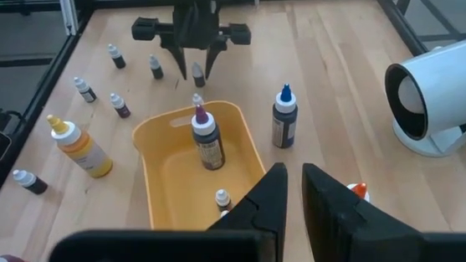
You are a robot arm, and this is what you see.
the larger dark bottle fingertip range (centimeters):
25.7
